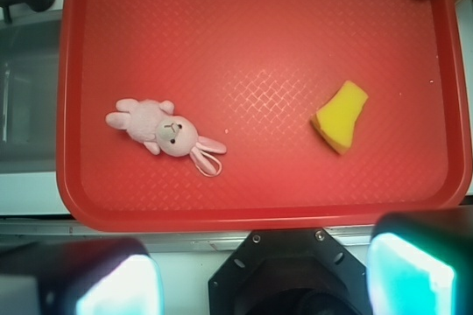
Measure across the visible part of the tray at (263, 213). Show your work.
Actual span ≈ 40.1 cm
Edge pixels: (60, 85), (464, 85)
Span in pixels = 464 − 60 = 404 px
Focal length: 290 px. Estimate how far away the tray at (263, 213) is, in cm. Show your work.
Depth = focal length × actual span ÷ span in pixels = 290 × 40.1 ÷ 404 = 28.8 cm
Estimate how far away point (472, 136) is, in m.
0.274
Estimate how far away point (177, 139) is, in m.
0.261
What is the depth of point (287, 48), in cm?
29.0
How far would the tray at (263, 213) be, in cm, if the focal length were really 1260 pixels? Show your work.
Depth = focal length × actual span ÷ span in pixels = 1260 × 40.1 ÷ 404 = 125.1 cm
